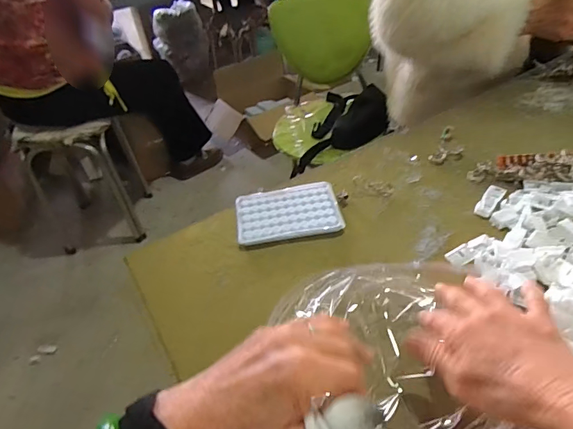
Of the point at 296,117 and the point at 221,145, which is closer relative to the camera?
the point at 296,117

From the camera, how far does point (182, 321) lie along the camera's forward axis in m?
0.43

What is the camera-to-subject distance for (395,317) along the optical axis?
0.40 meters

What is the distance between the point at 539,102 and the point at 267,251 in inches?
20.85

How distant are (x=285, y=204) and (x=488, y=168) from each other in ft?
0.91

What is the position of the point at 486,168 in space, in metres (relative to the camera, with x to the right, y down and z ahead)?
(0.269, -0.063, 0.560)

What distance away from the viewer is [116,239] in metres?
1.57

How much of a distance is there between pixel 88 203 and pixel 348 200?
165.3cm

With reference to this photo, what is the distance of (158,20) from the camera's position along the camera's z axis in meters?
2.56

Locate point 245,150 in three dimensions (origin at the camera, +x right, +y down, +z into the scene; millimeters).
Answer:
(-198, -314, 2028)

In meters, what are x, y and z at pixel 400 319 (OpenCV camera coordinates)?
(0.111, 0.102, 0.402)

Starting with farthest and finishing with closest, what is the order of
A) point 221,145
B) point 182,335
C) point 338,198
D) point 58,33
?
1. point 221,145
2. point 58,33
3. point 338,198
4. point 182,335

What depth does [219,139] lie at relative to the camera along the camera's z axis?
1997 mm

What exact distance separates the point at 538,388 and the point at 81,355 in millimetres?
1263

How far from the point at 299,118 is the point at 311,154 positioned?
224 millimetres

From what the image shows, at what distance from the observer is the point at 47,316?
1376mm

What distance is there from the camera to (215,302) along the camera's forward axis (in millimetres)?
447

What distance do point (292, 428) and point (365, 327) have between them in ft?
0.58

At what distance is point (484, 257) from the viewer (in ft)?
1.46

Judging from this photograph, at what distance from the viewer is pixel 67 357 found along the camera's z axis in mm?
1201

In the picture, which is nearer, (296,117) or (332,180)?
(332,180)

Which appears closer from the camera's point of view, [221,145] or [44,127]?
[44,127]

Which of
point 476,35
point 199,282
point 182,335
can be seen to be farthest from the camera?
point 476,35
